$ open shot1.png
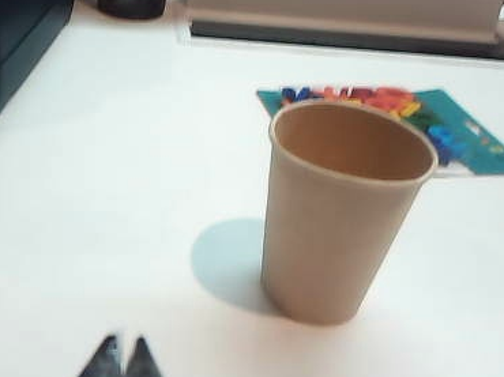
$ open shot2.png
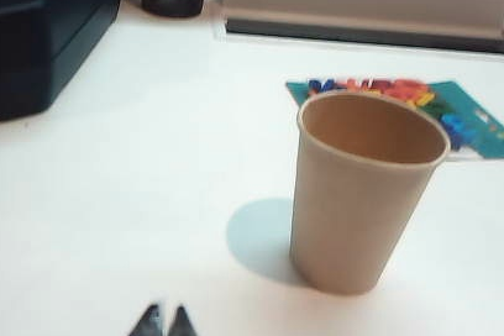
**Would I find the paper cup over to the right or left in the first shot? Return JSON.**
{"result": "right"}

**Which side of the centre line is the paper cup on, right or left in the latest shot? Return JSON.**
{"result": "right"}

